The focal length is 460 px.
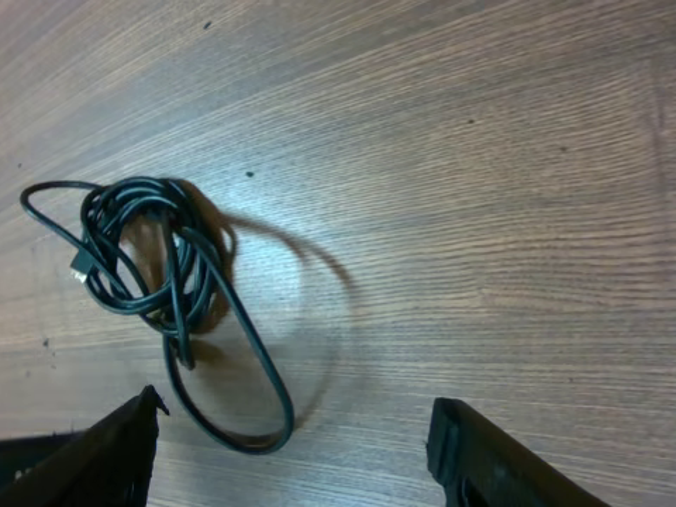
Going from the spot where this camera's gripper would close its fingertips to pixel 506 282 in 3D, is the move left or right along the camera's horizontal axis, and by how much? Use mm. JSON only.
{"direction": "right", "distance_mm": 88}

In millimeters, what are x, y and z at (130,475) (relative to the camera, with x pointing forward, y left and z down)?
(78, 37, 39)

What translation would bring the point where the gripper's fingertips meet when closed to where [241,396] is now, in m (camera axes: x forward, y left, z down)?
(0.208, 0.057, 0.061)

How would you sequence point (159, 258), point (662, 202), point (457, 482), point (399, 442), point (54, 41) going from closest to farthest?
point (457, 482) < point (662, 202) < point (399, 442) < point (159, 258) < point (54, 41)

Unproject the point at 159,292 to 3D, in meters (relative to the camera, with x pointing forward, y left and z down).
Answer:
(0.307, 0.124, 0.027)

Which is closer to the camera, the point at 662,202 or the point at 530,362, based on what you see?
the point at 662,202

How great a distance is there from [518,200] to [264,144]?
154mm

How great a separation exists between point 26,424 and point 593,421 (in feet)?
1.61

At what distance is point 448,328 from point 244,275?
134 mm

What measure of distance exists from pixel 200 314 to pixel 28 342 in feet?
0.80

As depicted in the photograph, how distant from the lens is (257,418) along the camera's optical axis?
297 millimetres

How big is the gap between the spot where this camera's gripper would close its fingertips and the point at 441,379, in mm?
162

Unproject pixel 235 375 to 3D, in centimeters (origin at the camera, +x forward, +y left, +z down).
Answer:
(30.4, 6.9, 8.2)

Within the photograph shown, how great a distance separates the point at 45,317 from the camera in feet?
1.34

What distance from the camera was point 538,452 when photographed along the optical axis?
0.728 feet

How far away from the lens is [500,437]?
77mm

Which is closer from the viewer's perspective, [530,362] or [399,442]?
[530,362]

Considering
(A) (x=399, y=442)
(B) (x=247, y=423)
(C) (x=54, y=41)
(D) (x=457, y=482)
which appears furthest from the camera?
(C) (x=54, y=41)

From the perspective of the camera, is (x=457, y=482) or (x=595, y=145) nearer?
(x=457, y=482)

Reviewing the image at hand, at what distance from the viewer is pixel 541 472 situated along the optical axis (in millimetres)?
66

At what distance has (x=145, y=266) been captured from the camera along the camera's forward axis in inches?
13.45

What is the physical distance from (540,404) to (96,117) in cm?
37.6

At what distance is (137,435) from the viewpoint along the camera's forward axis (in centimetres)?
8.1

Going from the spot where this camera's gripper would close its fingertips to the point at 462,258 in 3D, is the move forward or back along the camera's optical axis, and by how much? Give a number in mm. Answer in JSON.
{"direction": "forward", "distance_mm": 140}

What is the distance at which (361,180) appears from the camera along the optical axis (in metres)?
0.26

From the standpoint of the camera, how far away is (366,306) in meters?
0.26

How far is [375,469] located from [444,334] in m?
0.09
